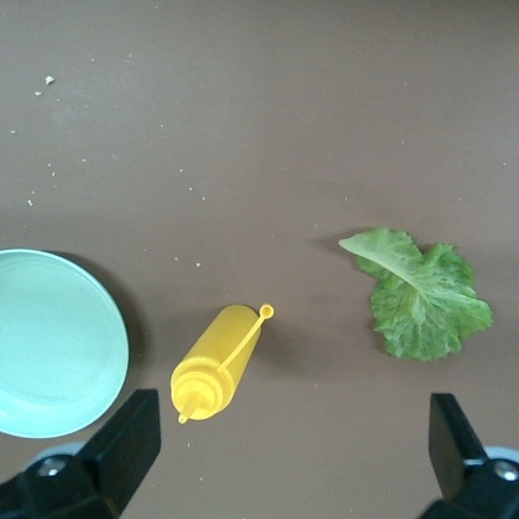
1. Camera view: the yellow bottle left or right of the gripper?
left
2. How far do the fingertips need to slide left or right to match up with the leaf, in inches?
4.4 inches right
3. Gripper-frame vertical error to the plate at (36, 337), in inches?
3.2 inches down
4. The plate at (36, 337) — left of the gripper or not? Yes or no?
yes
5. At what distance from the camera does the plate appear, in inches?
18.7 inches
